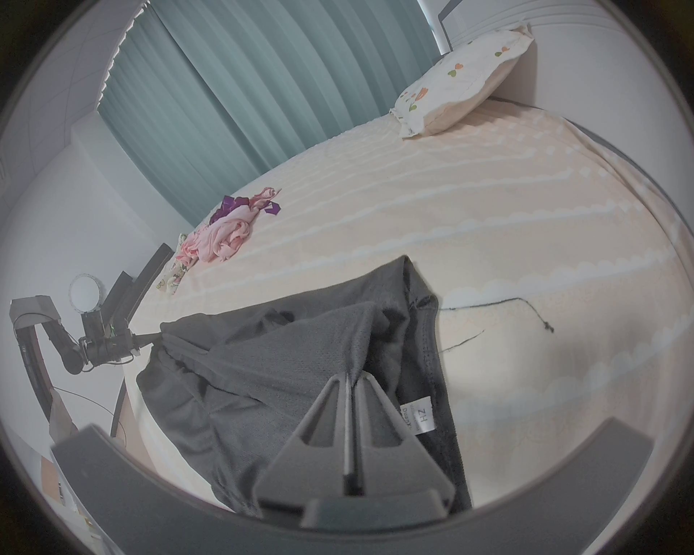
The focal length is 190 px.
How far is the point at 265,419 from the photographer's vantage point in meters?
0.12

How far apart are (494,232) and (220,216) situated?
2.230 feet

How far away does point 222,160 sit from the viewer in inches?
53.95

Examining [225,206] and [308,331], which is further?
[225,206]

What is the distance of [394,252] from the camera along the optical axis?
18.5 cm

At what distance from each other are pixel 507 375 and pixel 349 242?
20.0cm

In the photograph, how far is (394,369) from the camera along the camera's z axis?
102mm

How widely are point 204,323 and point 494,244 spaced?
0.36 meters

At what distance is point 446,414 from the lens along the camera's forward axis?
0.281ft

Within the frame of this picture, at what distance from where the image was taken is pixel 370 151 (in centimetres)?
42.4

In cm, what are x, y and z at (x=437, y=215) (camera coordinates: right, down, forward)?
(10.1, -6.9, 18.9)

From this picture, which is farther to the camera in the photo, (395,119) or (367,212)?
(395,119)

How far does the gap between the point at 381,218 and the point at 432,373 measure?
18.4 centimetres

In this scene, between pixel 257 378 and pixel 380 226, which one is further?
pixel 380 226

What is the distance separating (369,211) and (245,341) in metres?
0.22

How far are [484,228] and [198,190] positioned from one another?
8.248 feet

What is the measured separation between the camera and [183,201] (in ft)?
5.89

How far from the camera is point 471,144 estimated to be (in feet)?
0.84

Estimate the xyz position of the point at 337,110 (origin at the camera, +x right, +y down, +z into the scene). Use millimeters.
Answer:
(-60, -1167, 1044)

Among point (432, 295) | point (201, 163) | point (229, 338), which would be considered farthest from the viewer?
point (201, 163)

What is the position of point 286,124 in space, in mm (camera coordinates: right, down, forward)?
(-459, -1165, 1141)

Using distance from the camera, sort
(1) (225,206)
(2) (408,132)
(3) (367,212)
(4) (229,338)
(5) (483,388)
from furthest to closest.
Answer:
(1) (225,206)
(2) (408,132)
(3) (367,212)
(4) (229,338)
(5) (483,388)

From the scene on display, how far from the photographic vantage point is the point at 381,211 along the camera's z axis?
0.24m
